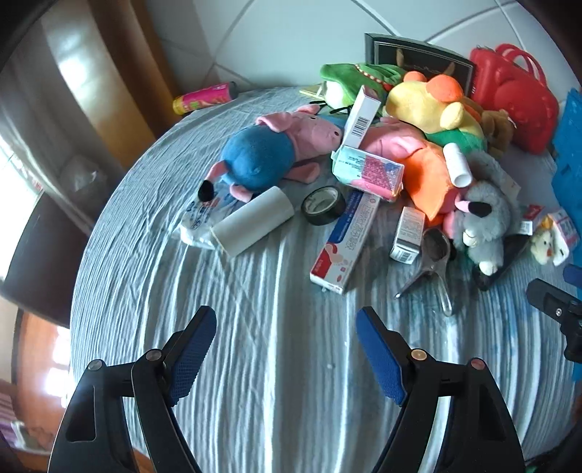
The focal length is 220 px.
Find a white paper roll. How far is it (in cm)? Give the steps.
Position in the image: (267, 211)
Edges: (219, 244), (287, 197)
Size in the image = √((287 − 219)² + (244 − 197)²) = 83 px
Actual size ≈ 9.6 cm
Depth = focal length × actual size / size in the image = 220 × 9.6 / 83 = 25.4 cm
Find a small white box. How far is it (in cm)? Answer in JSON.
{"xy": [411, 224], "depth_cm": 23.0}
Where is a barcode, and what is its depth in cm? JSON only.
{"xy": [360, 125], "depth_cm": 24.6}
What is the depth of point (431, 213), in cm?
22.5
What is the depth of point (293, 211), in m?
0.273
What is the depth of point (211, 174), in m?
0.273
